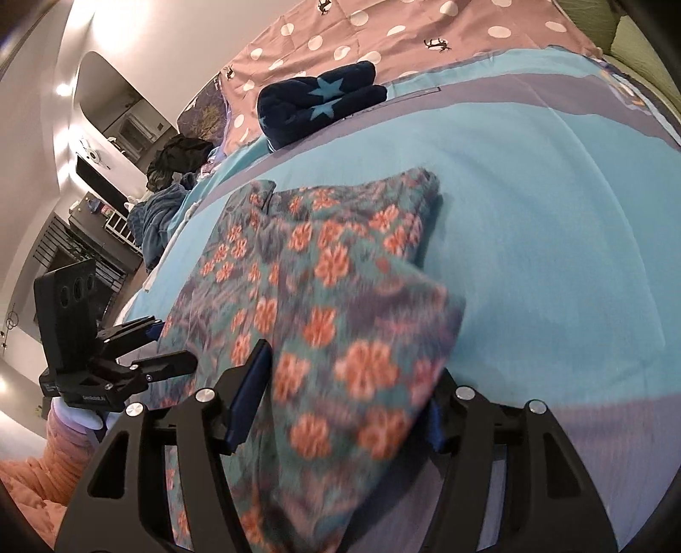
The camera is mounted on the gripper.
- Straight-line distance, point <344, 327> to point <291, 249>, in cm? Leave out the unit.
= 6.3
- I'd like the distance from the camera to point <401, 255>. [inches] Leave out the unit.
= 4.8
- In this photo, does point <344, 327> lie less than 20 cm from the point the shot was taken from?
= yep
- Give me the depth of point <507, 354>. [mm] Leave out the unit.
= 84
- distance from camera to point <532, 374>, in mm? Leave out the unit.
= 74
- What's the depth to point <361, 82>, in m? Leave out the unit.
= 0.324
